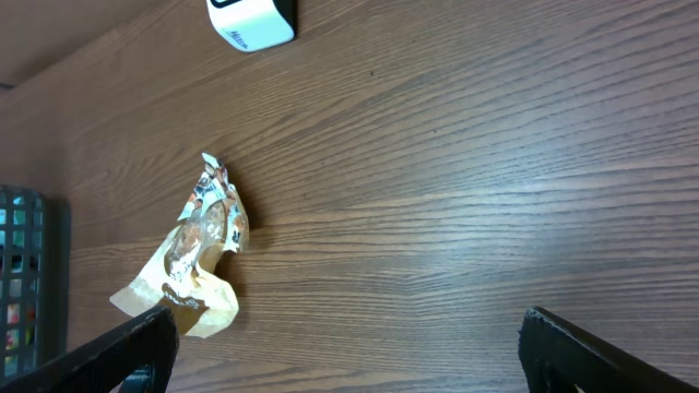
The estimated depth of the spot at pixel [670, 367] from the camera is 246 mm.
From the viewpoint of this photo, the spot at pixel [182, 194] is 492 mm away.
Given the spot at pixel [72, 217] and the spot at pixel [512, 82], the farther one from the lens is the spot at pixel [72, 217].
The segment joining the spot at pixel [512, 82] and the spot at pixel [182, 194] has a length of 428 mm.
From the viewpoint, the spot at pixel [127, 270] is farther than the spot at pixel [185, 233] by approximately 104 mm.
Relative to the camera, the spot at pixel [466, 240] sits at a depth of 316 mm.
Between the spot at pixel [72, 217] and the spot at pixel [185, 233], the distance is 343 mm.
